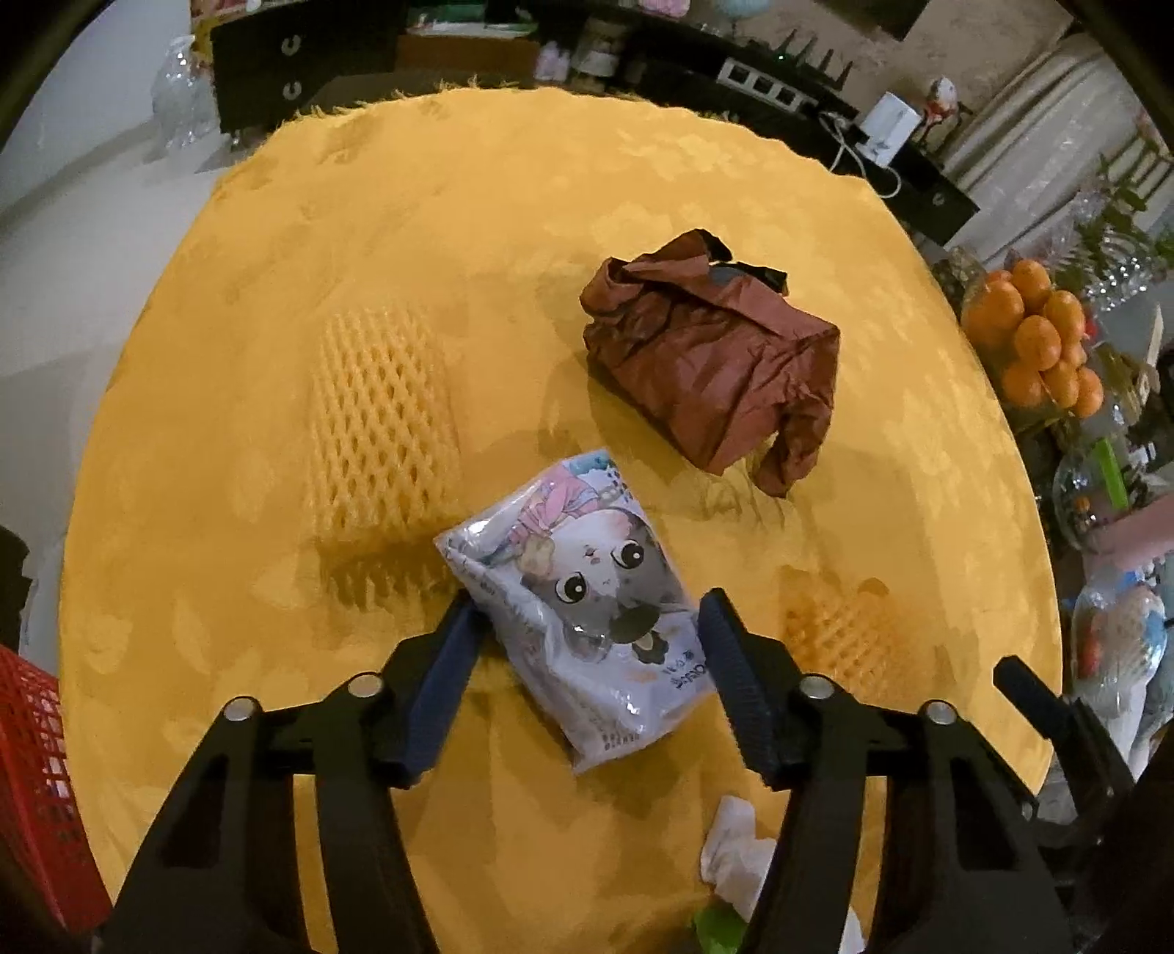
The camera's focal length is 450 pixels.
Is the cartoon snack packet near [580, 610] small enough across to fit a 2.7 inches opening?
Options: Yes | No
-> Yes
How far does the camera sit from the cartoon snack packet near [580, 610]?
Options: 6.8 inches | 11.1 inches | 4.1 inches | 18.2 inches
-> 4.1 inches
